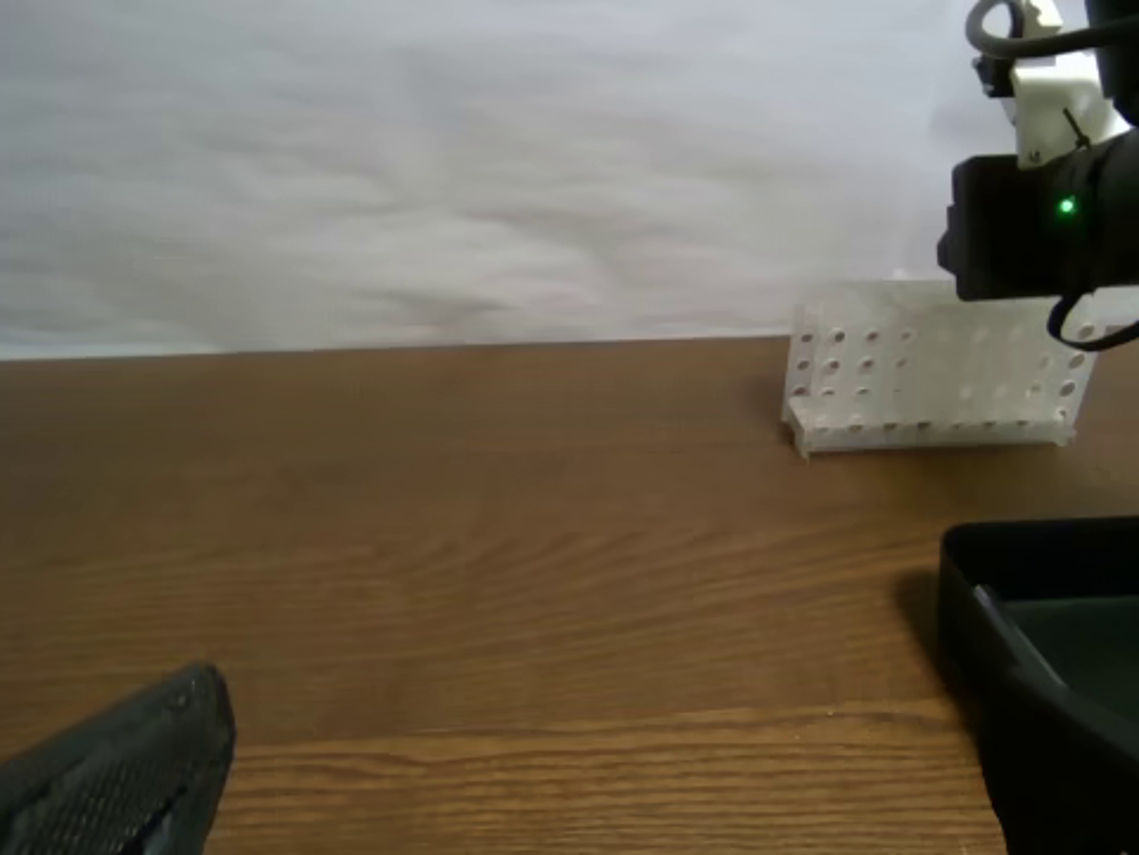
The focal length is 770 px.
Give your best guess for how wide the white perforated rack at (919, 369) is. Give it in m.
The width of the white perforated rack at (919, 369) is 0.103 meters.
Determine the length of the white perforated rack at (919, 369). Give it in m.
In the real world, the longest dimension of the white perforated rack at (919, 369) is about 0.185 meters.
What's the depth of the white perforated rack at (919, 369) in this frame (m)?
The white perforated rack at (919, 369) lies at roughly 0.464 meters from the camera.
